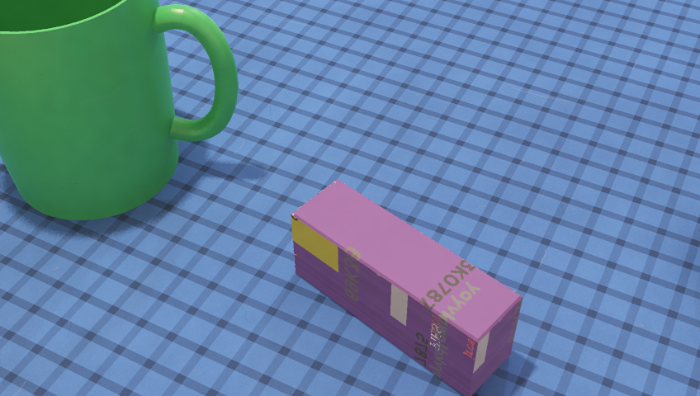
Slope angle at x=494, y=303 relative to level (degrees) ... 0
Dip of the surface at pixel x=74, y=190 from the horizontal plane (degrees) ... 86
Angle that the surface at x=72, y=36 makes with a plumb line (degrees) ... 0
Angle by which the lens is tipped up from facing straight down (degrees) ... 45
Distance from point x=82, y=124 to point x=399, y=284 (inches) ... 6
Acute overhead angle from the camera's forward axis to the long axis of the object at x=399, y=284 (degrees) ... 47
